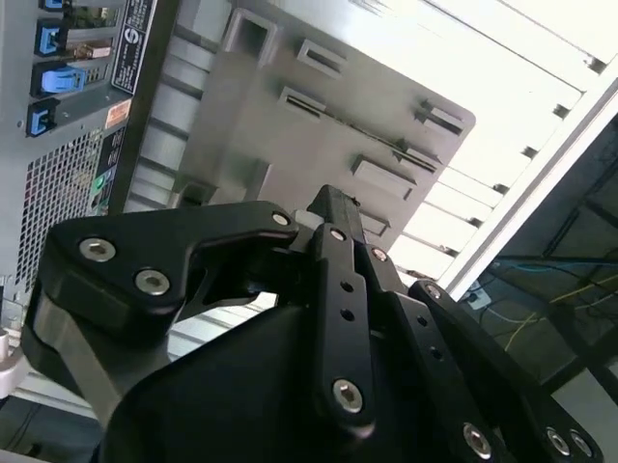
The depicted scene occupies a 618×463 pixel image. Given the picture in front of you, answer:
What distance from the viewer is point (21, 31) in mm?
158

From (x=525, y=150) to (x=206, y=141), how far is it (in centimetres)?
28.6

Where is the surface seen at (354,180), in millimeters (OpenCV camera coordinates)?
(43, -43, 347)

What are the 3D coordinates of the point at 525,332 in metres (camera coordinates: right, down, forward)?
(0.864, 0.411, 1.501)

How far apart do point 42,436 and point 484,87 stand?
2426 mm

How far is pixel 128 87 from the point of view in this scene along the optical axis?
0.986 feet

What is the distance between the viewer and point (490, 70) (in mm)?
308

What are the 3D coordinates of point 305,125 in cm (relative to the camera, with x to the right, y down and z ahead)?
(-0.2, -8.7, 32.5)

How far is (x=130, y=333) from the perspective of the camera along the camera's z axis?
7.1 cm

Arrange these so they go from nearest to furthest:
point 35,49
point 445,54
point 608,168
point 35,49
point 445,54
point 608,168

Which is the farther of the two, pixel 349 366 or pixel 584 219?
pixel 584 219

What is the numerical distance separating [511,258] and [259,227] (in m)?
1.34

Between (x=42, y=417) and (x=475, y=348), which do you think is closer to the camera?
(x=475, y=348)

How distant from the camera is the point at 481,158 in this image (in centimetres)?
34.5

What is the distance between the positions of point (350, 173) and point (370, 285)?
23.7 centimetres

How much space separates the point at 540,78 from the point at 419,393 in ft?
1.08

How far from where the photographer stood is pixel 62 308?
0.240ft

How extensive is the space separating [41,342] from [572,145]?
1.314ft

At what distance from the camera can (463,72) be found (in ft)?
1.01

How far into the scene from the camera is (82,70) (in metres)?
0.20

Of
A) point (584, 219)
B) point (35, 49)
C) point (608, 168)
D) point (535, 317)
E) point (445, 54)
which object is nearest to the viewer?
point (35, 49)

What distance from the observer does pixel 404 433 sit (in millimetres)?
71

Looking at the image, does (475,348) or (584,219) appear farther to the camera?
(584,219)
